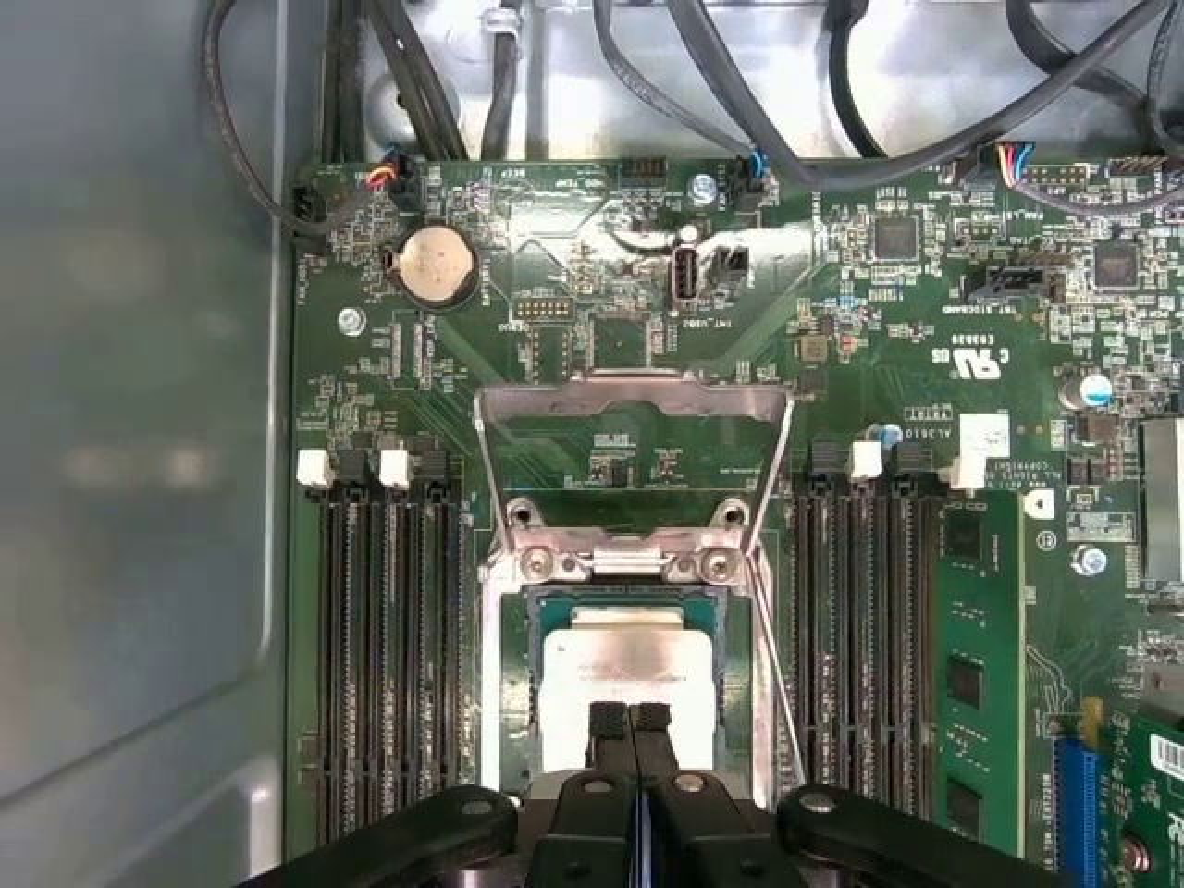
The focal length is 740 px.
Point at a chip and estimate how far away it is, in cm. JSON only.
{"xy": [1116, 258], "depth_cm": 19.2}
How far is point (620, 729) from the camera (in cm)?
14.4
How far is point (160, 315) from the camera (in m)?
0.14
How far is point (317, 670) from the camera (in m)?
0.19
